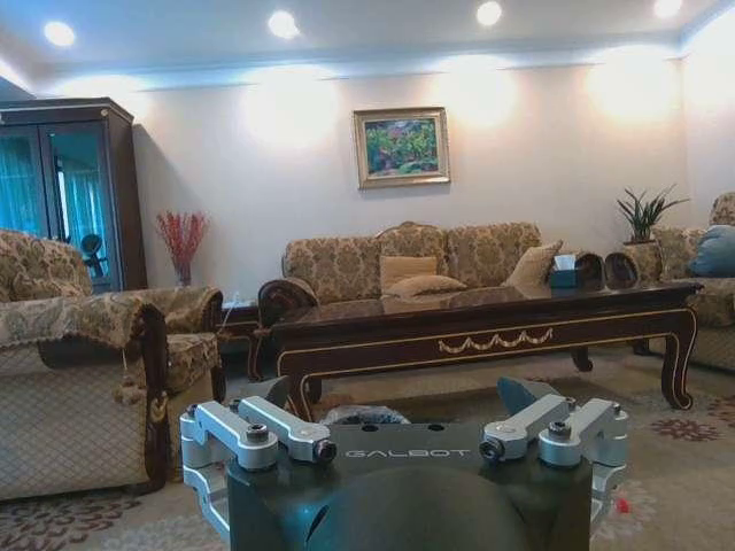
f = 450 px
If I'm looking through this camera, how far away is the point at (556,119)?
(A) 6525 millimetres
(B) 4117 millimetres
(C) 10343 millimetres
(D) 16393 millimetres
B
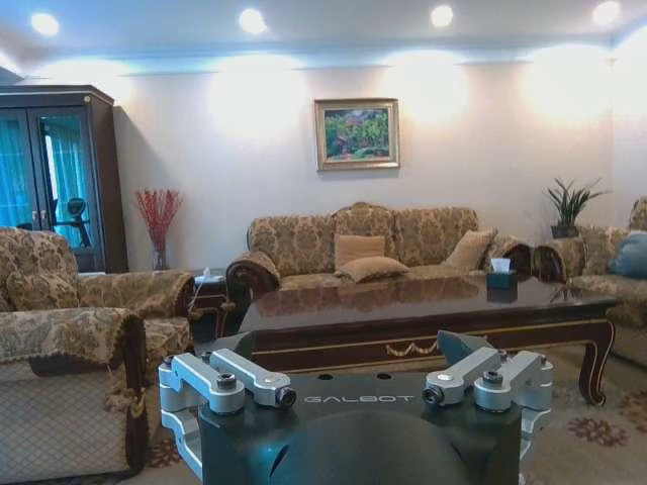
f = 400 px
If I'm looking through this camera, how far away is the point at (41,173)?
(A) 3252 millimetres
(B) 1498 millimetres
A
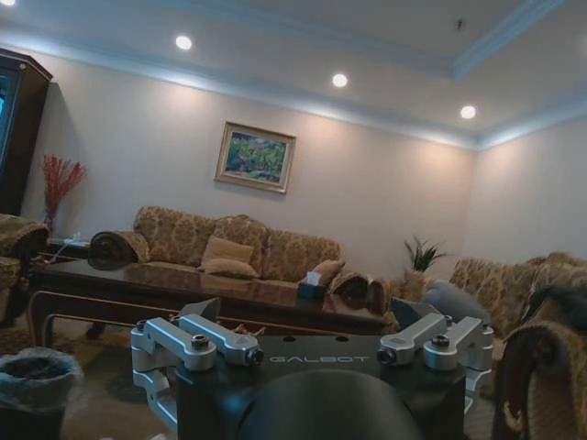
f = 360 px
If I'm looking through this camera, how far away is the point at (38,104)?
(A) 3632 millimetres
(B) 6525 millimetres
A
